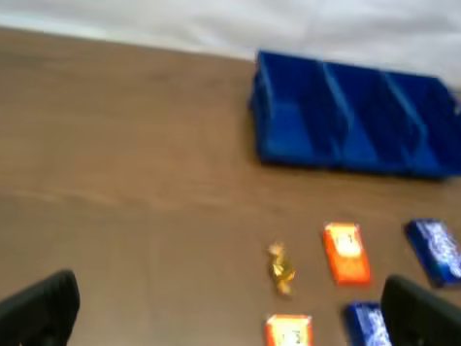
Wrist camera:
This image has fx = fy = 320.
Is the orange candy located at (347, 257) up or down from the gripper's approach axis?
Down

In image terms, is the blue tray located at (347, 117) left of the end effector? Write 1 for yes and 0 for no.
0

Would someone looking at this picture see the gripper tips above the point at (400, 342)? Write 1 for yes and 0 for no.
1

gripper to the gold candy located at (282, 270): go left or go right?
Right

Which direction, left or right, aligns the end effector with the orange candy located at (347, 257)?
Right

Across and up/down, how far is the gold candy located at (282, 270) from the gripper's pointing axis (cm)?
4.8 centimeters to the right and 14.8 centimeters down

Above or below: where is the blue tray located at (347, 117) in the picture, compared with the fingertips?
Above

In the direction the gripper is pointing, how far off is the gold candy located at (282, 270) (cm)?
About 16.9 centimeters

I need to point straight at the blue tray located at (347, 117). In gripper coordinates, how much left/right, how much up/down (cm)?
12.8 centimeters to the right and 3.0 centimeters down

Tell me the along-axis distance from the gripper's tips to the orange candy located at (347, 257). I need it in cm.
About 19.8 centimeters

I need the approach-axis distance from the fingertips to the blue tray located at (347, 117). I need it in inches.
About 11.9 inches

